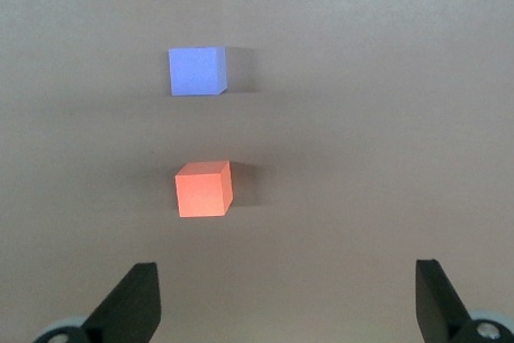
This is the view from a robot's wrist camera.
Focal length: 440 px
offset from gripper axis to the blue block located at [197, 69] - Left by 13.7 cm, up by 6.6 cm.
TCP approach offset of the blue block located at [197, 69] - 40.1 cm.
axial distance tip to the orange block located at [205, 195] - 41.2 cm.
sideways alignment to the orange block located at [205, 195] - Left by 13.5 cm.
